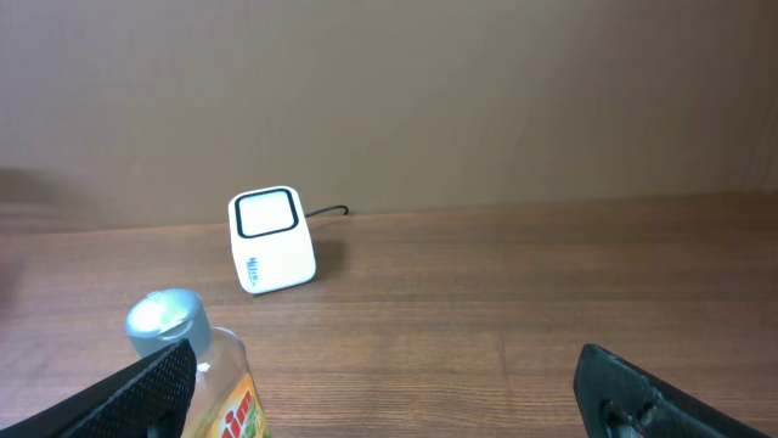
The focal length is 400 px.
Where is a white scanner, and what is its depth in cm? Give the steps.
Location: (274, 257)
Opposite edges: (232, 247), (307, 232)
Apparent span = sqrt((307 - 232)^2 + (247 - 232)^2) = 76 px
Actual span ≈ 8.6 cm
Depth = focal length * actual span / apparent span = 400 * 8.6 / 76 = 45.3 cm
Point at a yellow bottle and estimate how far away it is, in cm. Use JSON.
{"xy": [165, 318], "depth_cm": 16.8}
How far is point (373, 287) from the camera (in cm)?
45.1
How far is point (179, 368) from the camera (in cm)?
8.8
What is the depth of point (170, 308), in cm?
17.1
